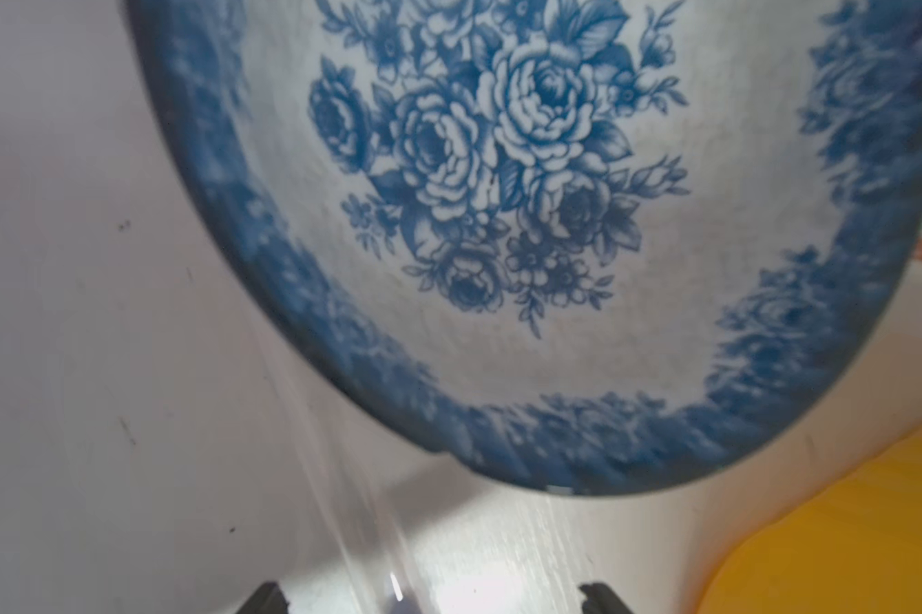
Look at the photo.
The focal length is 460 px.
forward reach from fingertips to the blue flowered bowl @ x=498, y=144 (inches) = 2.0
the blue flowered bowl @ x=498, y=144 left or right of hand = right
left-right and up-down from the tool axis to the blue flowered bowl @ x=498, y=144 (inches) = right: 0.9 / up: 2.9
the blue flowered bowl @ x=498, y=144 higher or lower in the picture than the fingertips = higher
